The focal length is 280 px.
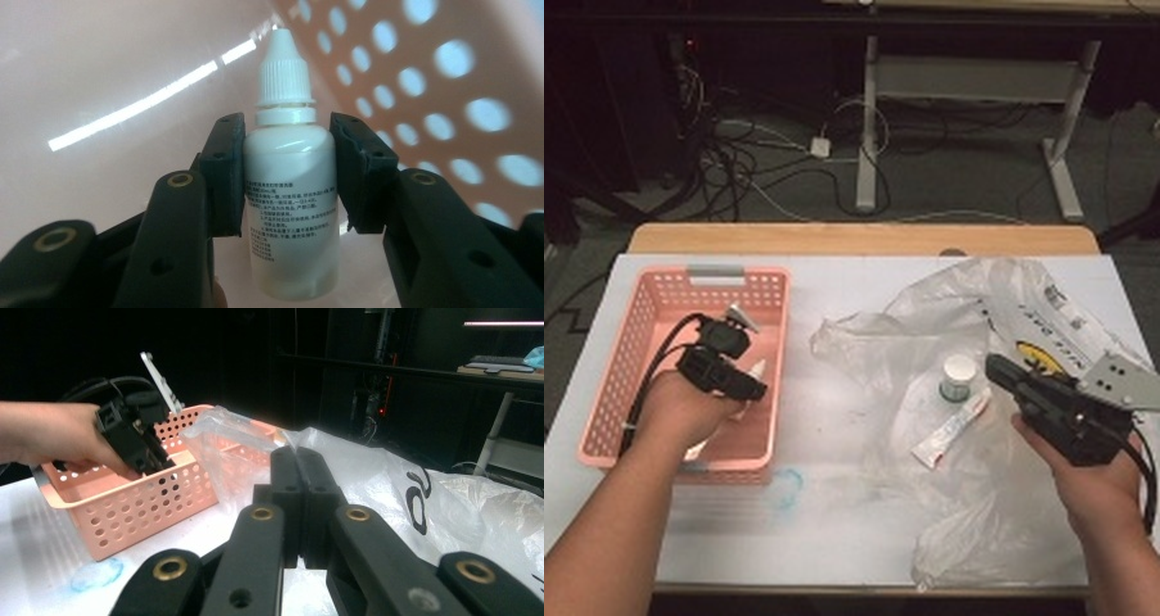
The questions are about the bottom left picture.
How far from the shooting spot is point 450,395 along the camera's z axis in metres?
1.504

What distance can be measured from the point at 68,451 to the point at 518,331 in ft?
6.080

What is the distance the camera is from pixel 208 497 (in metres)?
0.375

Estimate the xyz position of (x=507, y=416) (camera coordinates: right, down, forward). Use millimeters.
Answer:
(1096, -211, 1286)

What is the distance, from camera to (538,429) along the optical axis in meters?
1.231

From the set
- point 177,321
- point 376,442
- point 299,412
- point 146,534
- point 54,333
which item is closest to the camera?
point 146,534

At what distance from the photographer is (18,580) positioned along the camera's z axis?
281 millimetres

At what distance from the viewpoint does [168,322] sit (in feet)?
3.755

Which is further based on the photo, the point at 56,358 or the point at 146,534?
the point at 56,358

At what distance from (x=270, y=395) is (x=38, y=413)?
49.98 inches

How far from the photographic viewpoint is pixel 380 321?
1.773m

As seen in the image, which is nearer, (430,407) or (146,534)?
(146,534)

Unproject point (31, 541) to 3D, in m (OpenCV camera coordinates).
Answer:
(-0.287, 0.095, 0.332)

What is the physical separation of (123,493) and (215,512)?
0.121 meters

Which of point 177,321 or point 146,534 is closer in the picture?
point 146,534

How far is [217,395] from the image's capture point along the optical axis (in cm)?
145.8

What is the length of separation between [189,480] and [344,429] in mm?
1512

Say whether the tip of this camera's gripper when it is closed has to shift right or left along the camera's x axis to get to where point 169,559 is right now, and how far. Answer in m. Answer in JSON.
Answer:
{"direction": "left", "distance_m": 0.030}

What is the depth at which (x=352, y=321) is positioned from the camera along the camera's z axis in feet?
4.617

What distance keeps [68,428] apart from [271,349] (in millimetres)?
1237

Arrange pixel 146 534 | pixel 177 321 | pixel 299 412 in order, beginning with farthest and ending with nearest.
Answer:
pixel 299 412 > pixel 177 321 > pixel 146 534

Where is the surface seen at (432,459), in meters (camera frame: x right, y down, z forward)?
(0.966, -0.010, 1.661)

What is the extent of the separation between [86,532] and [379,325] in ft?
6.528

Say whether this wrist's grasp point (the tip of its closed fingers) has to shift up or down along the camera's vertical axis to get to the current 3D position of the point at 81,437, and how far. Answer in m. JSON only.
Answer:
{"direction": "up", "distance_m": 0.033}

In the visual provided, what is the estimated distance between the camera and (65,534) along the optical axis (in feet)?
1.115

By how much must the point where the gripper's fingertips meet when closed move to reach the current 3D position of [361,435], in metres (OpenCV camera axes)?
(0.614, -0.188, 1.827)

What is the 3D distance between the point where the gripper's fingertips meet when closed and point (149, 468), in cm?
25.6
